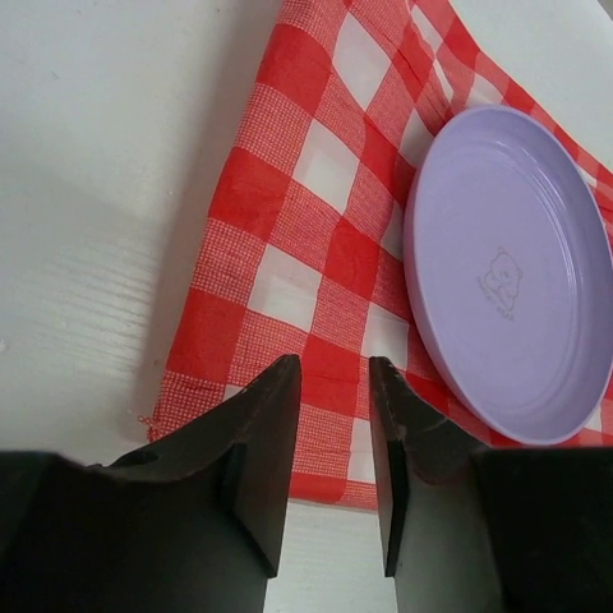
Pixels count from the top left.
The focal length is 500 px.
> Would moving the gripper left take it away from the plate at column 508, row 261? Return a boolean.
true
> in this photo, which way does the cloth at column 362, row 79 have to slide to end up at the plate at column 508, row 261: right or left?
right
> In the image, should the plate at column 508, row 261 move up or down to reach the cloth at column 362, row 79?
up
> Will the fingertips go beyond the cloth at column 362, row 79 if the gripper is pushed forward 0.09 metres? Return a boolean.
false
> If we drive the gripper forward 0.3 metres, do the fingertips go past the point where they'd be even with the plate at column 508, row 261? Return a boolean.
true
